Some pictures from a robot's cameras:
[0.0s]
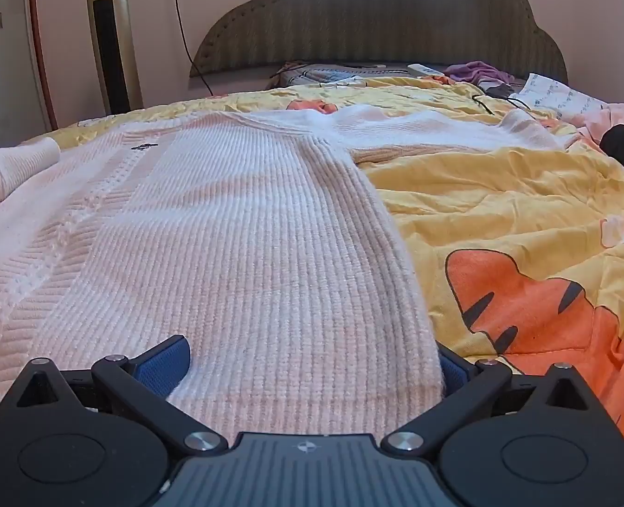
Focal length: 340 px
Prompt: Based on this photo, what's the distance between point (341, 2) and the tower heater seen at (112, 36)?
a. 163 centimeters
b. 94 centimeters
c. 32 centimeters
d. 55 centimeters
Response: b

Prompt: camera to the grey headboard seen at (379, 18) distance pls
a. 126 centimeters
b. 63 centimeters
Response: a

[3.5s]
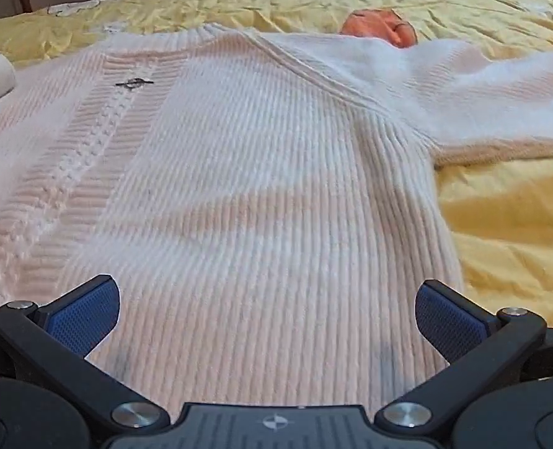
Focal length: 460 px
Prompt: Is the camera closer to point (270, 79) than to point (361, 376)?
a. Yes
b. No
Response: b

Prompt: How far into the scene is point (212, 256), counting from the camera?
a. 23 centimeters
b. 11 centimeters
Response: a

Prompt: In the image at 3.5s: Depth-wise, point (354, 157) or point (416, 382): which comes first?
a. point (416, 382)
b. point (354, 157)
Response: a

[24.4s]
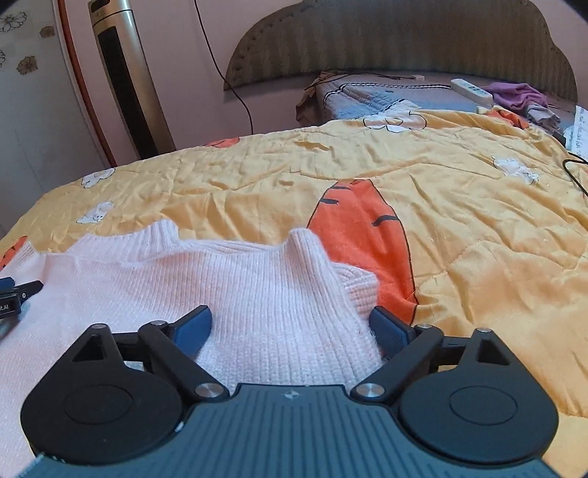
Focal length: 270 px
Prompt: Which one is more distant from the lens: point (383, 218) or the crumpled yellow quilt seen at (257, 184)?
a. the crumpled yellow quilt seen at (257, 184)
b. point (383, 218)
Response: a

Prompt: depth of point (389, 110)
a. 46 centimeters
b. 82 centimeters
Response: a

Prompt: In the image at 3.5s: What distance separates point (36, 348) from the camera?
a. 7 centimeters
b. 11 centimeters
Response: a

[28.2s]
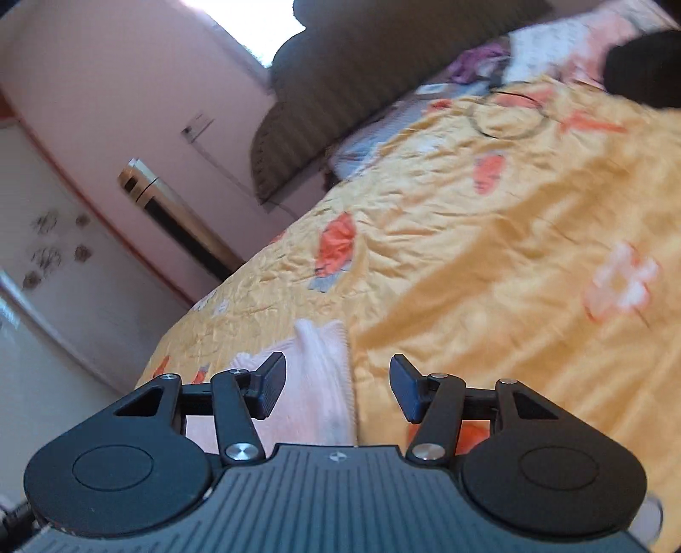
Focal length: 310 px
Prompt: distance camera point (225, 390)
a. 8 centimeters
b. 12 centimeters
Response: a

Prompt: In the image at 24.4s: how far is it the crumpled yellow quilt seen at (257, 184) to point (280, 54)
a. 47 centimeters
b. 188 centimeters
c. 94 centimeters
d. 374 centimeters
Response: c

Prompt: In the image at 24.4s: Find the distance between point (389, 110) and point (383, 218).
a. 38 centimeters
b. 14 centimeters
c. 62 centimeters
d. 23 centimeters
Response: a

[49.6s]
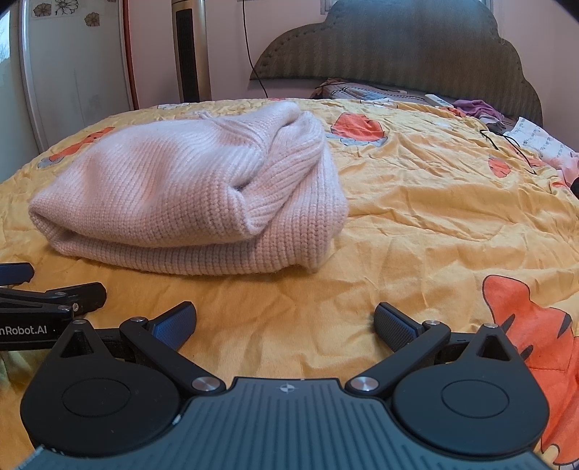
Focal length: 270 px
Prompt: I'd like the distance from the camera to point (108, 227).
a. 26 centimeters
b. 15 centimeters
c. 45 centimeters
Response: b

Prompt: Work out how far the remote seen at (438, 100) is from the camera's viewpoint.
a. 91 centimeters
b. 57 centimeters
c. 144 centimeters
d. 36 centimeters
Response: a

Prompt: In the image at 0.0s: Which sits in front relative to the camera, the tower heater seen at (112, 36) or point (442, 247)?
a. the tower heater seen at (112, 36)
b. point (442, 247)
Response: b

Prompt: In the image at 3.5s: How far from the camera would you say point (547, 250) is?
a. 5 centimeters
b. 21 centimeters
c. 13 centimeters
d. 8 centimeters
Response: b

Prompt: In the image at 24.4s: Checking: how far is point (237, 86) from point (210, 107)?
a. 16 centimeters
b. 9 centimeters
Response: a

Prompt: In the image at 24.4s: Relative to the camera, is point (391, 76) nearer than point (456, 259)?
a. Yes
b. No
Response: b

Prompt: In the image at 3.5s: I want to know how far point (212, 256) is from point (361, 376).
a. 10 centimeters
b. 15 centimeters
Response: a

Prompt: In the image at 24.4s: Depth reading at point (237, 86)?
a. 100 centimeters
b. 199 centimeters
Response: a

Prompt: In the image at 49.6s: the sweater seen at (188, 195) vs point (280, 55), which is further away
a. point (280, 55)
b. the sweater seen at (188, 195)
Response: a

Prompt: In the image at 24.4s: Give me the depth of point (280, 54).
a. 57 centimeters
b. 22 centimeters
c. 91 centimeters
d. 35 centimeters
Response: c

